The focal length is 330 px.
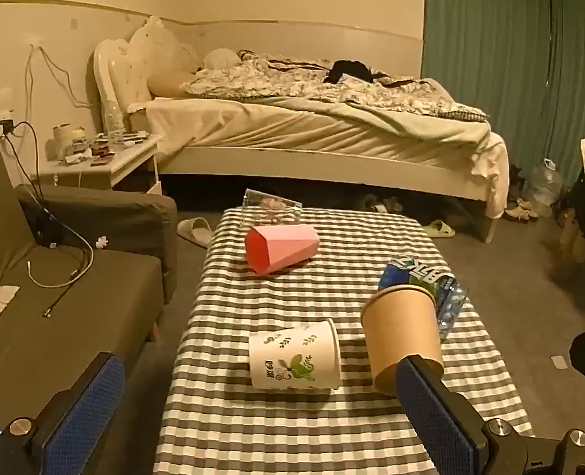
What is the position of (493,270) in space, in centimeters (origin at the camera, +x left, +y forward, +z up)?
(-102.8, 146.8, -14.7)

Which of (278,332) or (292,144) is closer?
(278,332)

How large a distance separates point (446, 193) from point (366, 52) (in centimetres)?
173.8

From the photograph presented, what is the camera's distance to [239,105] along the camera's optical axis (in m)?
1.46

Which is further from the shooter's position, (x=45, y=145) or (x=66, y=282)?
(x=45, y=145)

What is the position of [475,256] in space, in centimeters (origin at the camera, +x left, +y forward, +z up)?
(-96.9, 156.6, -8.4)

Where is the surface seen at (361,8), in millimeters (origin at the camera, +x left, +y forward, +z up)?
(-650, 2375, 2006)

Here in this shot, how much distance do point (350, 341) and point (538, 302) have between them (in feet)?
4.77

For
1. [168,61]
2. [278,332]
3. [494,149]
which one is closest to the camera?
[278,332]

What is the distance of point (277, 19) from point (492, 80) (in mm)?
2141

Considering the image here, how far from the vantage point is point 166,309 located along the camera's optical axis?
1.05 metres

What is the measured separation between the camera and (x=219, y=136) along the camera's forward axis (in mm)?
1474

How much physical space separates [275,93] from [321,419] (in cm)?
147.3

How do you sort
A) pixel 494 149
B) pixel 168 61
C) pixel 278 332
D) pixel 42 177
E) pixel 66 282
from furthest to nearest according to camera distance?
pixel 168 61 > pixel 494 149 > pixel 42 177 > pixel 66 282 > pixel 278 332

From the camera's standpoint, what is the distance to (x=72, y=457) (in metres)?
0.06

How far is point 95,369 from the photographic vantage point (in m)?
0.09

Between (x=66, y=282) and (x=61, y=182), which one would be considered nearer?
(x=66, y=282)

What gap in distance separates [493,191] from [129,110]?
1891mm

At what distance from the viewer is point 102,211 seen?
819mm

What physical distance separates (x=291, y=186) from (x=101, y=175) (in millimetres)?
961

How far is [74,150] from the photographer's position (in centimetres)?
101.3

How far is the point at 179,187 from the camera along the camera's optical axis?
176.9 centimetres

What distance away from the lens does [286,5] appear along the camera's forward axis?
237.5cm
